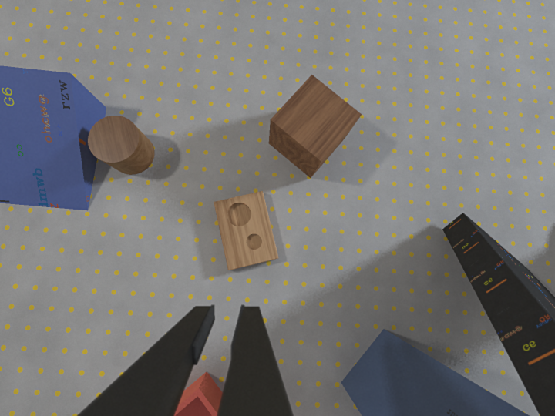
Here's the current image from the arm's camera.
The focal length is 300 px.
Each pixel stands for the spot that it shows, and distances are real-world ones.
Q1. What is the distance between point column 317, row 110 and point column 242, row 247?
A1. around 143 mm

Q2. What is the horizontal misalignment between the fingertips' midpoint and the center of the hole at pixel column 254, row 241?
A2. around 40 mm

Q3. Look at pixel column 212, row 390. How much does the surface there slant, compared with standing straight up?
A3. around 0°

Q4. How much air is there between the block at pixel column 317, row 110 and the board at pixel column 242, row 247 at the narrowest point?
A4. around 44 mm

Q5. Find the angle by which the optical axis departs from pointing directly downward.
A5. around 9°

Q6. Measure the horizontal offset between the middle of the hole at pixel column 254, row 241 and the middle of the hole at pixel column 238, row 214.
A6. around 30 mm

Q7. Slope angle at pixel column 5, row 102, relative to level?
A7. around 29°

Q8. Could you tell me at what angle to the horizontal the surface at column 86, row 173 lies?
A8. around 89°

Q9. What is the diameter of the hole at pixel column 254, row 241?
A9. around 15 mm

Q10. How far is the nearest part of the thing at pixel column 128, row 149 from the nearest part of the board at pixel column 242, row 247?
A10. around 77 mm

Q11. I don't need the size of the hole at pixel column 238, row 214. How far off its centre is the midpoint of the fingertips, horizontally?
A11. around 66 mm

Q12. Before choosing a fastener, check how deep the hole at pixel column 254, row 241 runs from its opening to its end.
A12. around 5 mm

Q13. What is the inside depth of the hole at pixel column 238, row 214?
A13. around 6 mm

